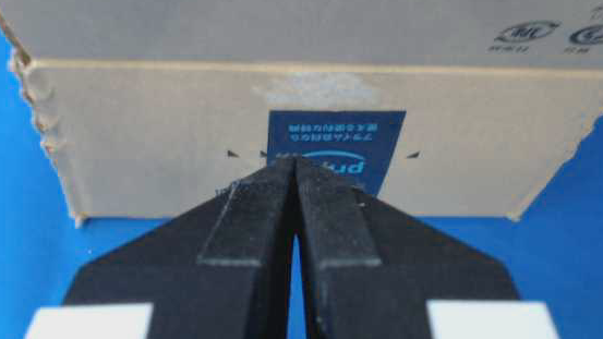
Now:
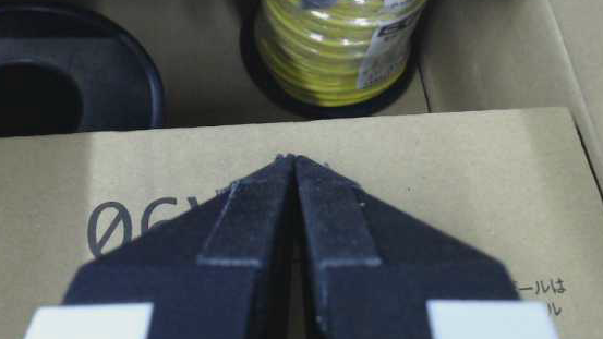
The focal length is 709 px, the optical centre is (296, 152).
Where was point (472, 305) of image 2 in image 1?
on the gripper
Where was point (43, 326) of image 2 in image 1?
on the gripper
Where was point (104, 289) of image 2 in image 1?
on the gripper
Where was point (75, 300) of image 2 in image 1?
on the gripper
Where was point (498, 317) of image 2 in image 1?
on the gripper
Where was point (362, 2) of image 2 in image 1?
out of view
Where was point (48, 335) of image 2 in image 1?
on the gripper
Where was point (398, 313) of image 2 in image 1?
on the gripper
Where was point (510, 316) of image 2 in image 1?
on the gripper
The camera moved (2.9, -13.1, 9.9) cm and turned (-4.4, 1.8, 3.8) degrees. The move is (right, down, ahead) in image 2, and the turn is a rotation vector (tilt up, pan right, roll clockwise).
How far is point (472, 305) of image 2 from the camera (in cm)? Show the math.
Match in image 1: it moves with the camera, so can't triangulate
Depth ≈ 7.6 cm
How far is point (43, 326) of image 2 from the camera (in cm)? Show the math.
Match in image 1: it moves with the camera, so can't triangulate
Depth ≈ 7.2 cm
